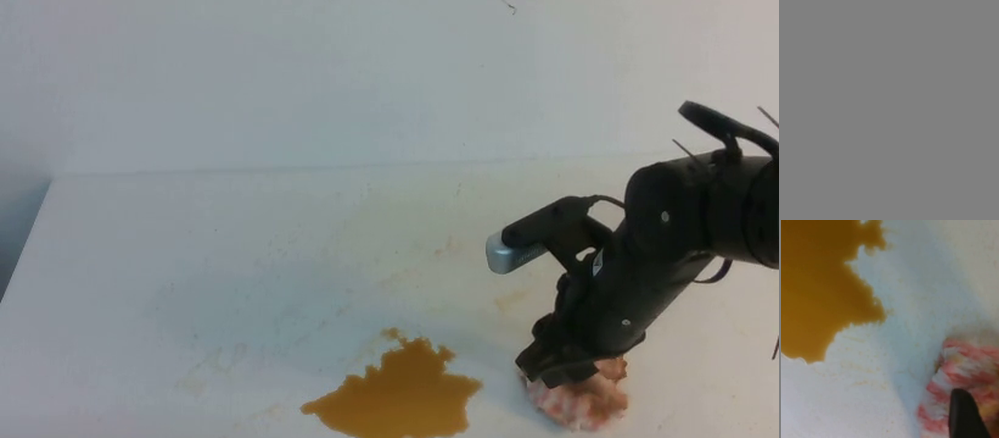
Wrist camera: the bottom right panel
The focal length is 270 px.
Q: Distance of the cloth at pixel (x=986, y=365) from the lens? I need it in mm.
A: 133 mm
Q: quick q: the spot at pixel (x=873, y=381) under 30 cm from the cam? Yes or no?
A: yes
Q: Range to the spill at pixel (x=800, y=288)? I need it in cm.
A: 14.9 cm
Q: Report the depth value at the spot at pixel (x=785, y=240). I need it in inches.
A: 5.7 in
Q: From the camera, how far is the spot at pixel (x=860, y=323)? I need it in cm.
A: 14.9 cm
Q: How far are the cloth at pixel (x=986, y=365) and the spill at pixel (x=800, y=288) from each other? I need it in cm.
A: 10.4 cm
